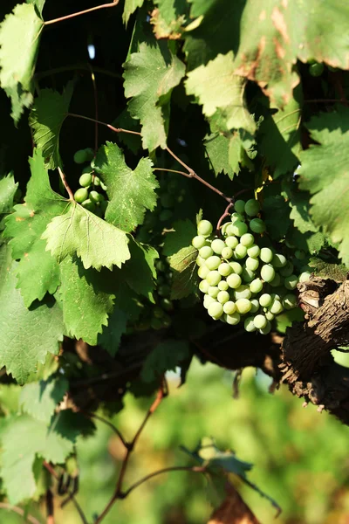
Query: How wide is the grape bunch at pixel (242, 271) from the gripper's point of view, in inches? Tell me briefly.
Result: About 3.5 in.
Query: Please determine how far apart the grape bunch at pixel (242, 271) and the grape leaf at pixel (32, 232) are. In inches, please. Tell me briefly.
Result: Estimated: 8.4 in.
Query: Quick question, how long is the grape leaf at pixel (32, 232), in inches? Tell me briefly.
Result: It comes to about 6.2 in.
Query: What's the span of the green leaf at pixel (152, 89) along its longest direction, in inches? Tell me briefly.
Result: 4.1 in, roughly.
